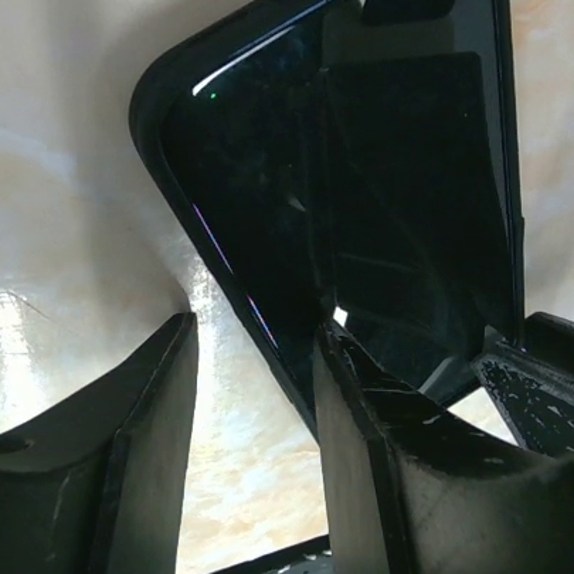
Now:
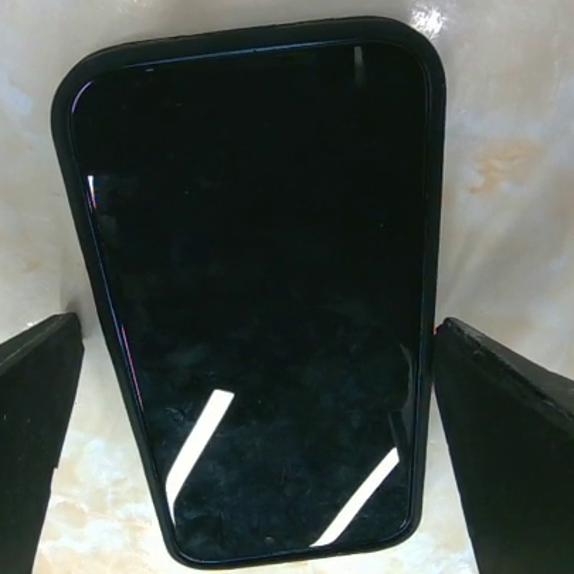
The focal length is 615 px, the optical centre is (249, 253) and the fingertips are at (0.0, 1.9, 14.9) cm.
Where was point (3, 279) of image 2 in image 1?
[104, 326]
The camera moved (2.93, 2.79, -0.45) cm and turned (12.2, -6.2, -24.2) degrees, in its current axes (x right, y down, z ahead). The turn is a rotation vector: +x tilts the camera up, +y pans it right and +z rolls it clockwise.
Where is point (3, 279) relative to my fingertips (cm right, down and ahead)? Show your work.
Same point in image 1: (104, 326)
Lens distortion: small
With the camera's turn undone = (104, 326) rotated by (-12.2, 6.2, 24.2) degrees = (122, 403)
Disparity in y = 403 - 279 = 124 px
Pixels from centre = 403 - 253 = 150 px
Depth = (focal length * move down - pixels from centre * move ahead) / disparity = (615 * 2.79 - 150 * (-0.45)) / 124 = (1715.85 - (-67.5)) / 124 = 1783.35 / 124 = 14.4 cm
Right of the camera = (x - centre x) * depth / focal length = (3 - 249) * 14.4 / 615 = -5.8 cm
Down from the camera = (y - centre y) * depth / focal length = (279 - 253) * 14.4 / 615 = 0.6 cm
Offset = (right, down, depth) - fingertips = (-5.8, 0.6, 14.4) - (0.0, 1.9, 14.9) = (-5.8, -1.3, -0.5) cm
Would the fingertips close on that exact spot? no
